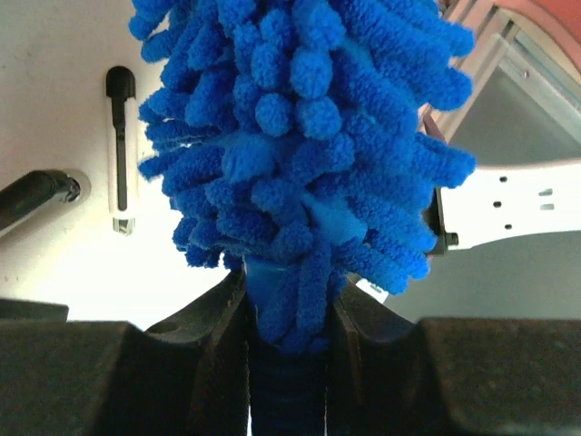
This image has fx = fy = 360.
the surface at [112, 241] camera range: 36.3cm
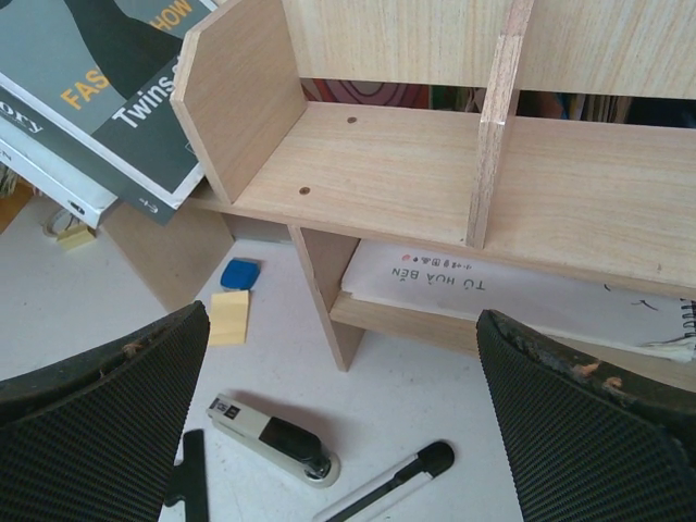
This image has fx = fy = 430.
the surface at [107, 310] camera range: 61.3cm
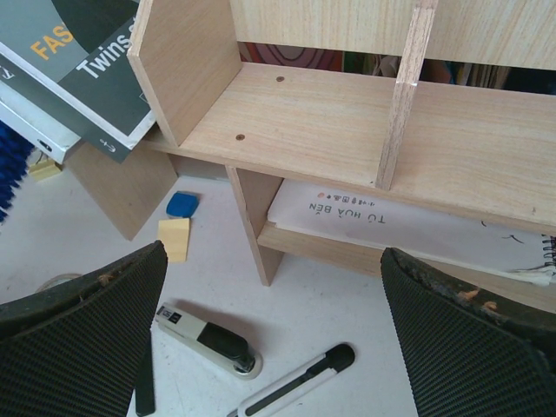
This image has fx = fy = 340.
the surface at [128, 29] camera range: 29.3cm
